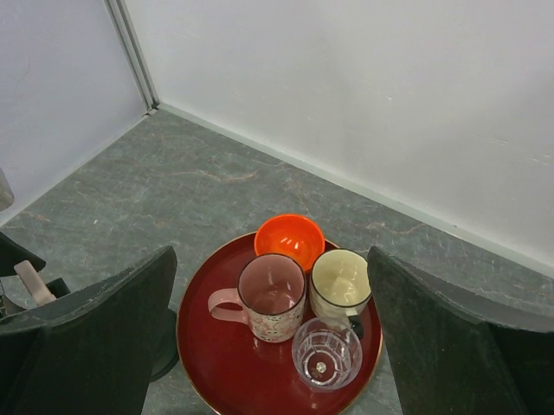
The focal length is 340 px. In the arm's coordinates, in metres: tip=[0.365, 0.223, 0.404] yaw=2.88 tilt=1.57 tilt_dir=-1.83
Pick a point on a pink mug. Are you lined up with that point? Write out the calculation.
Pink mug: at (270, 294)
Spot straight below the gripper: (281, 411)
Error right in the picture ≈ -0.014 m
Error up in the picture ≈ 0.159 m
Picture right, in the arm's axes = (cos(yaw), sin(yaw)) = (cos(2.88), sin(2.88)) = (-0.966, 0.259)
Picture up, in the arm's axes = (-sin(yaw), cos(yaw)) = (-0.259, -0.966)
Move = error right × picture right + error up × picture up = -0.014 × (-0.966, 0.259) + 0.159 × (-0.259, -0.966) = (-0.028, -0.157) m
New position = tip + move = (0.365, 0.223) + (-0.028, -0.157) = (0.337, 0.066) m
Distance to move = √((-0.028)² + (-0.157)²) = 0.159 m
Lined up (within 0.02 m)? 0.159 ≥ 0.02, so no
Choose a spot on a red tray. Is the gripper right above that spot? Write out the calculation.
Red tray: at (241, 373)
Spot straight below the gripper: (281, 411)
Error right in the picture ≈ -0.055 m
Error up in the picture ≈ 0.046 m
Picture right, in the arm's axes = (cos(yaw), sin(yaw)) = (cos(2.88), sin(2.88)) = (-0.966, 0.259)
Picture up, in the arm's axes = (-sin(yaw), cos(yaw)) = (-0.259, -0.966)
Move = error right × picture right + error up × picture up = -0.055 × (-0.966, 0.259) + 0.046 × (-0.259, -0.966) = (0.041, -0.059) m
New position = tip + move = (0.365, 0.223) + (0.041, -0.059) = (0.406, 0.164) m
Distance to move = √(0.041² + (-0.059)²) = 0.072 m
Lined up (within 0.02 m)? 0.072 ≥ 0.02, so no
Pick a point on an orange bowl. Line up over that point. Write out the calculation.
Orange bowl: at (293, 235)
Spot straight below the gripper: (281, 411)
Error right in the picture ≈ 0.025 m
Error up in the picture ≈ 0.250 m
Picture right, in the arm's axes = (cos(yaw), sin(yaw)) = (cos(2.88), sin(2.88)) = (-0.966, 0.259)
Picture up, in the arm's axes = (-sin(yaw), cos(yaw)) = (-0.259, -0.966)
Move = error right × picture right + error up × picture up = 0.025 × (-0.966, 0.259) + 0.250 × (-0.259, -0.966) = (-0.089, -0.235) m
New position = tip + move = (0.365, 0.223) + (-0.089, -0.235) = (0.276, -0.012) m
Distance to move = √((-0.089)² + (-0.235)²) = 0.251 m
Already lined up (within 0.02 m)? 0.251 ≥ 0.02, so no
